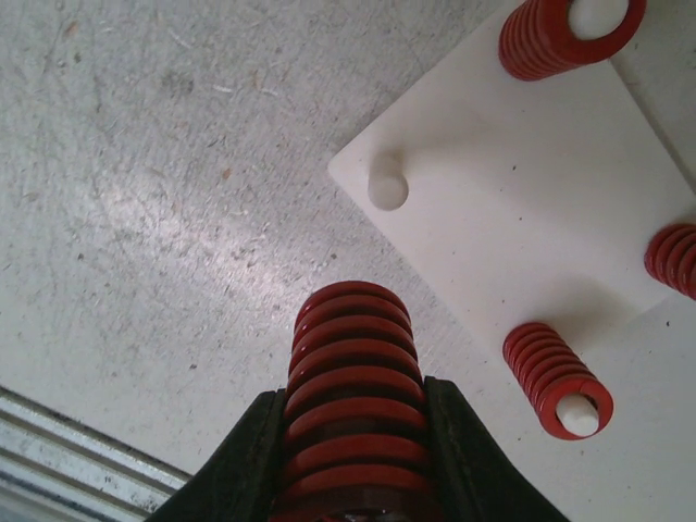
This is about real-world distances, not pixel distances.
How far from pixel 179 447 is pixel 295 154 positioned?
20.3 centimetres

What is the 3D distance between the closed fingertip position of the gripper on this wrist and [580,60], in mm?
125

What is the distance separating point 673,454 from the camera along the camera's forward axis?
0.836 feet

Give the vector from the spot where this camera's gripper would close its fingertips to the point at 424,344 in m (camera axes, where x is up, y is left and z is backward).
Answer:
(-0.015, -0.044, -0.143)

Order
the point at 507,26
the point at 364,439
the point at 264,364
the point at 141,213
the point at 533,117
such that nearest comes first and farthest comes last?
the point at 364,439
the point at 507,26
the point at 533,117
the point at 141,213
the point at 264,364

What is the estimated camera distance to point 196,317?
0.789ft

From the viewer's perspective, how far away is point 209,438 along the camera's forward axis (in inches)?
10.60

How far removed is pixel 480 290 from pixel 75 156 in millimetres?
216

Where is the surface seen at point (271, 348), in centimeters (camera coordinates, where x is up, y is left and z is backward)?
(-5.2, 4.3, -24.5)

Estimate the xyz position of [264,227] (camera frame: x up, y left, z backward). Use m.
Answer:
(0.016, 0.042, -0.221)

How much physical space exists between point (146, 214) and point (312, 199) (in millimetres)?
89

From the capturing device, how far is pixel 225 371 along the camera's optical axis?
25.2 cm

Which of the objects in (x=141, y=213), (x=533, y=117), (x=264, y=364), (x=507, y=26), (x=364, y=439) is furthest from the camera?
(x=264, y=364)

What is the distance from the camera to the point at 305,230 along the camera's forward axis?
0.220 m

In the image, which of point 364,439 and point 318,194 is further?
point 318,194

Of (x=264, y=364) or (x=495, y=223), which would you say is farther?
(x=264, y=364)

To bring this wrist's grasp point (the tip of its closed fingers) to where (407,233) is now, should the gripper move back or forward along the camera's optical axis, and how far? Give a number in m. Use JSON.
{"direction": "forward", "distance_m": 0.109}

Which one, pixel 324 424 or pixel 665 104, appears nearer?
pixel 324 424

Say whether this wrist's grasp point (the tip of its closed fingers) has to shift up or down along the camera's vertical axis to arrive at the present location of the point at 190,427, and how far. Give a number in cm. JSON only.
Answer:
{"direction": "down", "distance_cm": 7.4}

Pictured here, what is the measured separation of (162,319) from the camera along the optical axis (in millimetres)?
242

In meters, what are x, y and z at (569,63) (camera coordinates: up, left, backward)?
(0.063, -0.072, -0.135)

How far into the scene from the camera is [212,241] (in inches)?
8.86

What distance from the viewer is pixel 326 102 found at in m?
0.199

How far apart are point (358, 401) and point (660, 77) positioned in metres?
0.207

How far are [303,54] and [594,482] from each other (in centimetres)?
30.2

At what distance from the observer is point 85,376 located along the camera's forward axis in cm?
25.9
